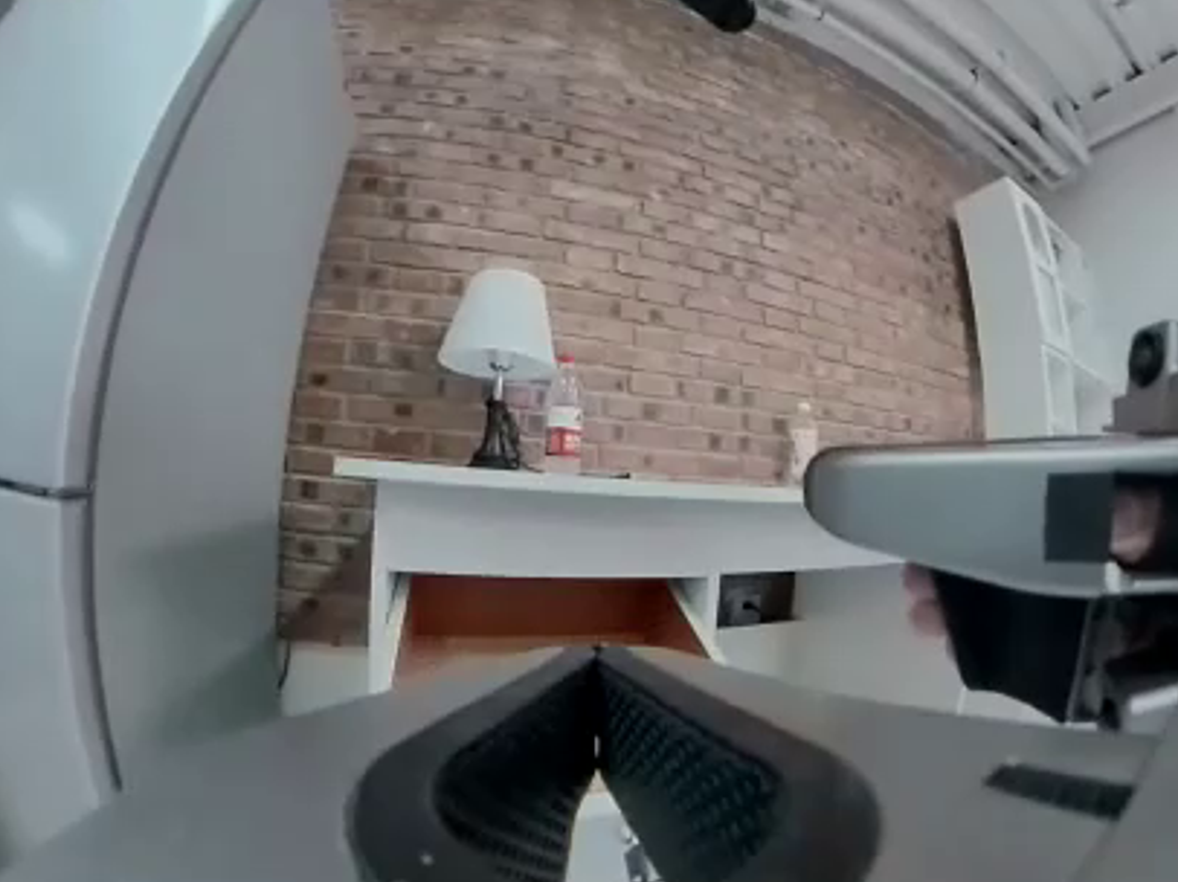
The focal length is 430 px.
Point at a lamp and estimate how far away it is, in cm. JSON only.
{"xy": [500, 343], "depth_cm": 68.7}
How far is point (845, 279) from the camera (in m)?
1.183
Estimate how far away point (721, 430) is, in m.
1.033
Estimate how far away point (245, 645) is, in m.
0.575
